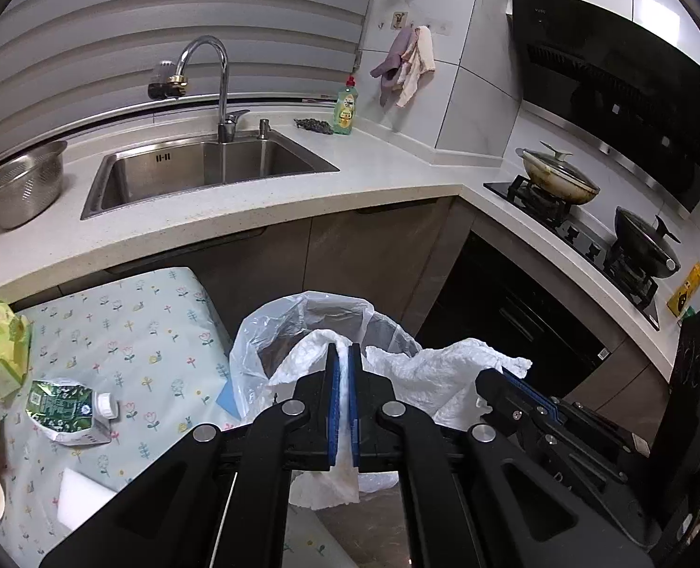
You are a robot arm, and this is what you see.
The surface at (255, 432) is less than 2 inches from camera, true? No.
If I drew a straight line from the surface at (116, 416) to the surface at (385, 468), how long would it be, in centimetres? 30.6
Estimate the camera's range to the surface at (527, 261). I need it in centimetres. 71.1
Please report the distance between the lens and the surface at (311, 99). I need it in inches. 38.0
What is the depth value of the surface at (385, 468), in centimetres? 6.8
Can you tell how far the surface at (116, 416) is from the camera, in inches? 8.2
